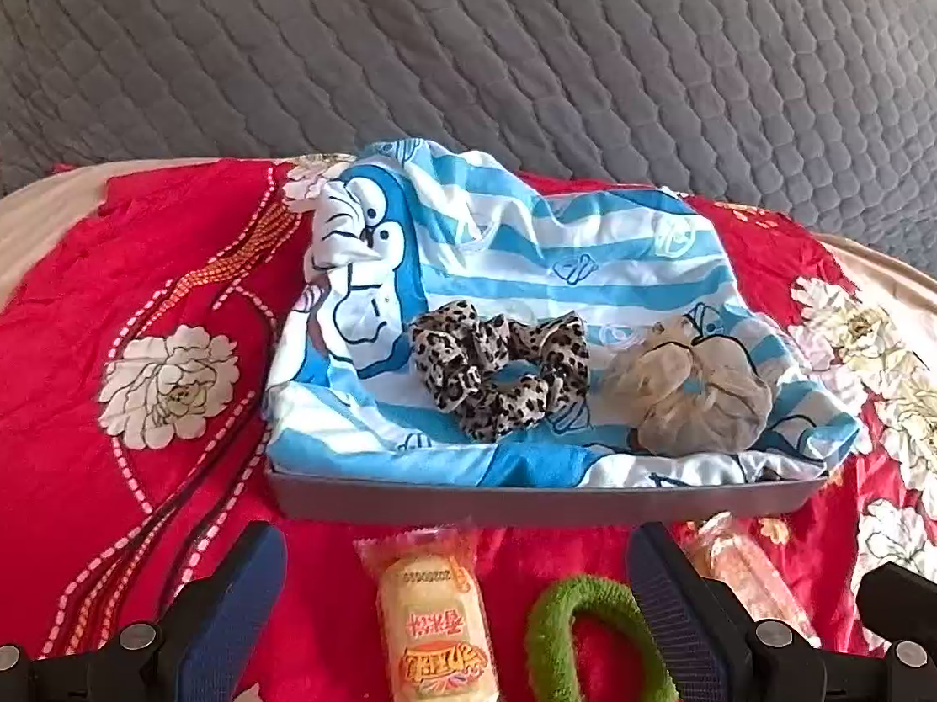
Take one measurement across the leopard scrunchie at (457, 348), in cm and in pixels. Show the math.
Physical size ≈ 9.0 cm
Edge pixels: (428, 388), (583, 328)
Size in pixels = √((583 − 428)² + (388 − 328)²) = 166 px
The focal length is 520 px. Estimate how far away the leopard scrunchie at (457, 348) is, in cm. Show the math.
Distance from the camera = focal length × physical size / size in pixels = 520 × 9.0 / 166 = 28.2 cm
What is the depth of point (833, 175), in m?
0.604
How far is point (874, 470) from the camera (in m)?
0.277
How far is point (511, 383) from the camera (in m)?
0.275
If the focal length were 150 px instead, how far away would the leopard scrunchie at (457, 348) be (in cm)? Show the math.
Distance from the camera = focal length × physical size / size in pixels = 150 × 9.0 / 166 = 8.1 cm
